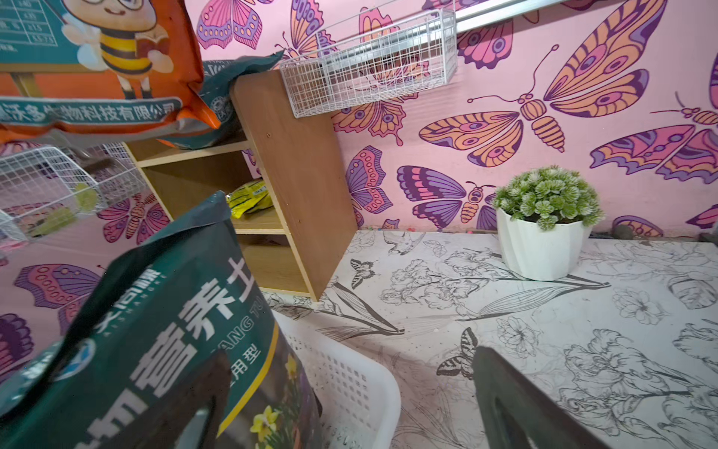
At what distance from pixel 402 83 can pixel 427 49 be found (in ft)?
0.240

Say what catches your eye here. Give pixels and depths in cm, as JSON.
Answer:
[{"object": "yellow packet", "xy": [250, 198], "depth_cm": 51.4}]

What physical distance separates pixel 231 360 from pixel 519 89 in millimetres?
585

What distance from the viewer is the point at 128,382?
0.143 metres

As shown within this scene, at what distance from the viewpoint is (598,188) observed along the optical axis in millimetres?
489

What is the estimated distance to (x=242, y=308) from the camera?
20.5 centimetres

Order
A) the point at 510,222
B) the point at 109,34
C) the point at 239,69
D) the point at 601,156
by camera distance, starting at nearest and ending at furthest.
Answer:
the point at 109,34, the point at 239,69, the point at 510,222, the point at 601,156

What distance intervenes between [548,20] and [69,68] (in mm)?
620

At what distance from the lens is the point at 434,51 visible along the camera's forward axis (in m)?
0.487

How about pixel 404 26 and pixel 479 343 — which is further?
pixel 404 26

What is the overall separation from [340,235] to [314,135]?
229 millimetres

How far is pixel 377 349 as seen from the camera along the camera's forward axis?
413mm

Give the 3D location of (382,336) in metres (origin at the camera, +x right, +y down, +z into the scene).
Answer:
(0.051, 0.184, 0.430)

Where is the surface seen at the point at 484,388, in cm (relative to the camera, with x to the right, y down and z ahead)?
(4.7, 5.6, 9.0)

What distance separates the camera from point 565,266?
1.355 feet

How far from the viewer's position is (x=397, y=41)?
1.546 ft

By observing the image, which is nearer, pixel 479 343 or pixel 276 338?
pixel 276 338

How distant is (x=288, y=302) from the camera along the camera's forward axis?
0.547 m
